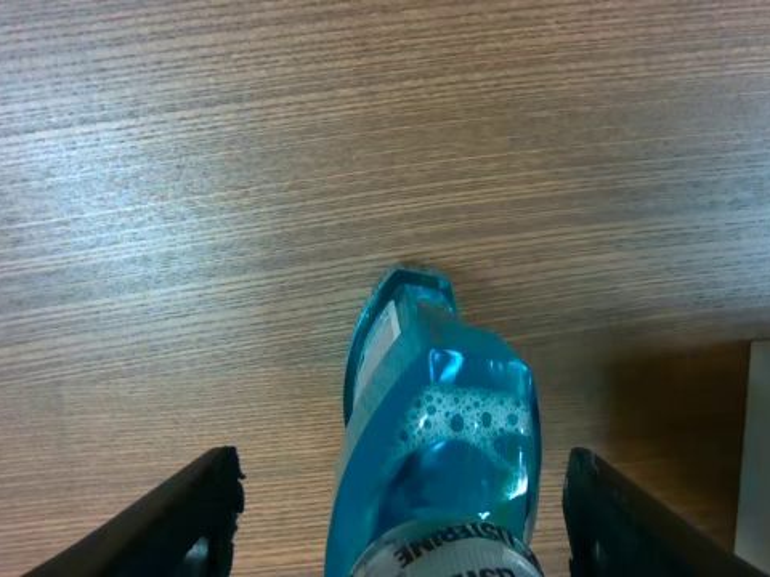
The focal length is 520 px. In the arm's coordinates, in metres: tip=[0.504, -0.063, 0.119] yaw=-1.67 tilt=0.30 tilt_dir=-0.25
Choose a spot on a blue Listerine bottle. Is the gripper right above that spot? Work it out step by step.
Blue Listerine bottle: at (438, 472)
Where the gripper would land: (399, 473)
Offset right in the picture ≈ 0.007 m
Offset up in the picture ≈ 0.004 m
Picture right, in the arm's axes = (cos(yaw), sin(yaw)) = (cos(-1.67), sin(-1.67)) = (-0.099, -0.995)
Picture up, in the arm's axes = (-sin(yaw), cos(yaw)) = (0.995, -0.099)
Move = offset right × picture right + offset up × picture up = 0.007 × (-0.099, -0.995) + 0.004 × (0.995, -0.099) = (0.003, -0.007) m
Target = tip + move = (0.504, -0.063) + (0.003, -0.007) = (0.507, -0.070) m
Distance to move = √(0.003² + (-0.007)²) = 0.008 m
Lined up (within 0.02 m)? 0.008 < 0.02, so yes
